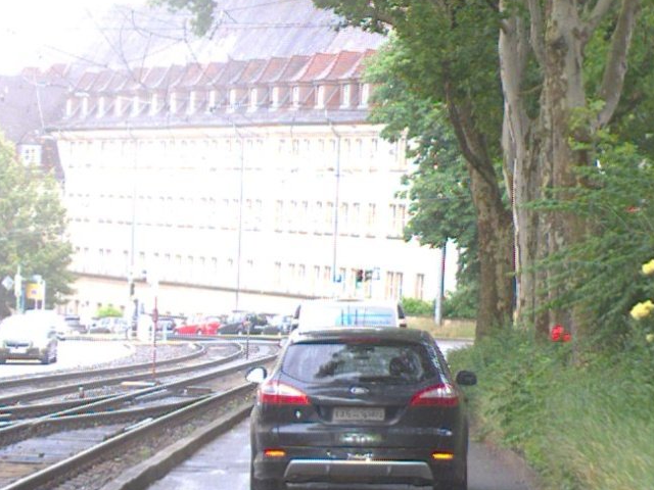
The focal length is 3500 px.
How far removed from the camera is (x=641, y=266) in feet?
103

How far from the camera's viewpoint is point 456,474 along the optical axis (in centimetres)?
2800

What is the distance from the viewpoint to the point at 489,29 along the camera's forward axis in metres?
69.9

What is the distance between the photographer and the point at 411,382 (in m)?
28.1

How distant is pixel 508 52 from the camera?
6942cm

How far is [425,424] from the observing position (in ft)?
91.8

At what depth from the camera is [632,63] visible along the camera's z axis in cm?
4500

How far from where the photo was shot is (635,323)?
31225mm

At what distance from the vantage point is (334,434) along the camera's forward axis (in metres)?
27.9
